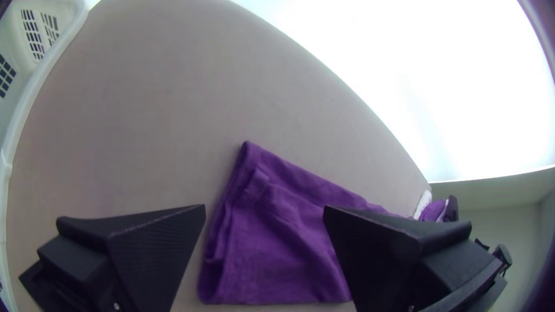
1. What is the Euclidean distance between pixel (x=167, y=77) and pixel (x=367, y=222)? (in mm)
About 225 mm, straight-line.
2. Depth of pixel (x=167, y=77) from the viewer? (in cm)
19.1 cm from the camera.
